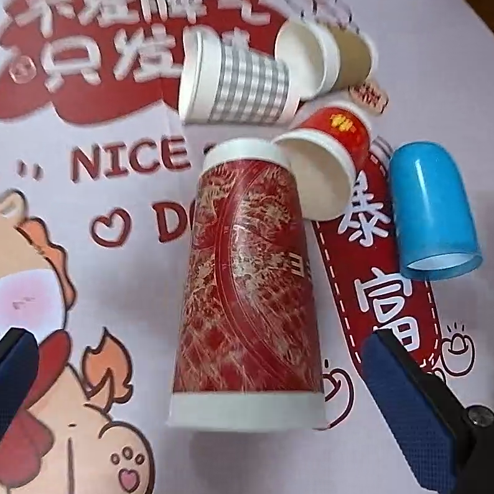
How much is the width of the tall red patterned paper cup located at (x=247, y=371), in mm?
Somewhere near 69 mm.
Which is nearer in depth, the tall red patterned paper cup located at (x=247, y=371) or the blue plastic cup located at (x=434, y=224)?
Looks like the tall red patterned paper cup.
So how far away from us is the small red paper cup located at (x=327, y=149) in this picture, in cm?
That's 23.4 cm.
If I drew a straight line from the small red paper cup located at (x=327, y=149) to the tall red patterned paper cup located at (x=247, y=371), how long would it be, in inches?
Roughly 5.8 in.
